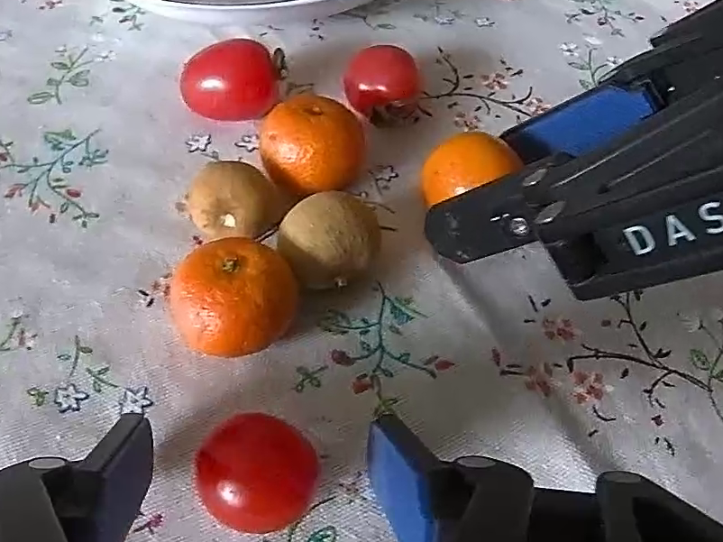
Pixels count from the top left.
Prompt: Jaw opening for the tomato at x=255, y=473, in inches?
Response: About 1.1 in.

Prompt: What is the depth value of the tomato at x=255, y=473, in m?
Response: About 0.139 m.

